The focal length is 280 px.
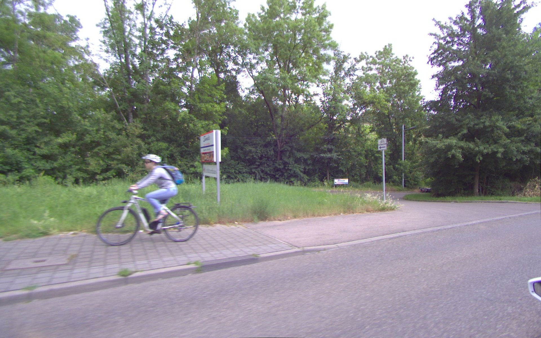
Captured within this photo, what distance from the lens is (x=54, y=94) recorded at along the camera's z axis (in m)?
17.5

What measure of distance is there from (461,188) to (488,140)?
4.42 metres

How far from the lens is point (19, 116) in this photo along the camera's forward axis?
17581mm

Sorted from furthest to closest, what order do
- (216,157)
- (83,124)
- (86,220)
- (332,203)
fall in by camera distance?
(83,124) → (332,203) → (216,157) → (86,220)

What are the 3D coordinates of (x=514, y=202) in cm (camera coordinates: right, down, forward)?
(1163, 146, 1336)

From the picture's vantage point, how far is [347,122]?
43.1 m

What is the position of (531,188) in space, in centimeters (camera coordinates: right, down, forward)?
(1640, 108, 1759)

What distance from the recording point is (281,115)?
119 ft

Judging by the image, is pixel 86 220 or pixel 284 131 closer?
pixel 86 220

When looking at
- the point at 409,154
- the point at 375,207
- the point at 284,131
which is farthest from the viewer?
the point at 409,154

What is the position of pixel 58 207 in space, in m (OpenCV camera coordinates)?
(-5.50, 0.89, 7.12)

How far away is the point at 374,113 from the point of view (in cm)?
4110

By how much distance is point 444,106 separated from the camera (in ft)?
59.9

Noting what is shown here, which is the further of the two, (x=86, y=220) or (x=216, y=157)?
(x=216, y=157)

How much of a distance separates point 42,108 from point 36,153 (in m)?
2.78

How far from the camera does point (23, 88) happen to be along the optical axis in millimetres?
18329

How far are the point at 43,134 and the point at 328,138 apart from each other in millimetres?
28677

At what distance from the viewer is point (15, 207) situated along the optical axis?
21.6 feet

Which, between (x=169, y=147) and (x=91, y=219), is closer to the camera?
(x=91, y=219)

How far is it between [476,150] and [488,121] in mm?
1741

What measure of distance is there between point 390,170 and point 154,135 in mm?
30996

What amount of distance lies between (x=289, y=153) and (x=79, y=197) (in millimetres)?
33014

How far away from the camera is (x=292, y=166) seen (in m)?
36.2
